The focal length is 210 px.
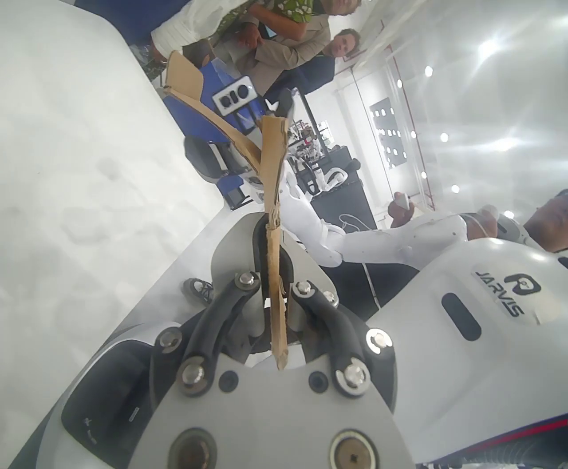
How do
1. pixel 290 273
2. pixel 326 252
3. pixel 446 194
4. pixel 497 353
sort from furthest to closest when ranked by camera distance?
pixel 446 194, pixel 326 252, pixel 497 353, pixel 290 273

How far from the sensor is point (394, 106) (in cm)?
599.4

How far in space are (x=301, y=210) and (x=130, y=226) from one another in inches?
13.74

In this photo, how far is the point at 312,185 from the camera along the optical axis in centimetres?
349.2

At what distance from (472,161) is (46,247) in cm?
684.9

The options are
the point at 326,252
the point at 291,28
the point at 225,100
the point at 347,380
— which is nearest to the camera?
the point at 347,380

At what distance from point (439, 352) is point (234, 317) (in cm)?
30.7

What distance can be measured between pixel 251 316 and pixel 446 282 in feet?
1.082

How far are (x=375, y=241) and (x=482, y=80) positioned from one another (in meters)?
5.996

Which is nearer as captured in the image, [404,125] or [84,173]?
[84,173]

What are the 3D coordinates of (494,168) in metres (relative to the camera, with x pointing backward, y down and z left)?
(-4.257, -1.419, -4.734)

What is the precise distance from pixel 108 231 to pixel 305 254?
1.195 ft

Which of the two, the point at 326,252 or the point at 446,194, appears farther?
the point at 446,194

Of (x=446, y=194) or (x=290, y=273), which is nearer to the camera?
(x=290, y=273)

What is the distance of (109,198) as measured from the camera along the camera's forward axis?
356 mm

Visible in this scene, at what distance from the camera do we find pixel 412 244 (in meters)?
0.460

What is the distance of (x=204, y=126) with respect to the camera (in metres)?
0.748

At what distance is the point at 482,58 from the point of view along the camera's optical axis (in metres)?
3.662

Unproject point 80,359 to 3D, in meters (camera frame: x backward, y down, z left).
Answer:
(-0.240, 0.152, 0.238)

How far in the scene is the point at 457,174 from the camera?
5.190m

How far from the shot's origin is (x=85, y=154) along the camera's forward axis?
1.129ft

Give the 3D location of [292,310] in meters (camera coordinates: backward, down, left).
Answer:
(-0.092, 0.033, -0.007)

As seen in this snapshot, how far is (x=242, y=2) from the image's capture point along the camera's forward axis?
2.098 feet
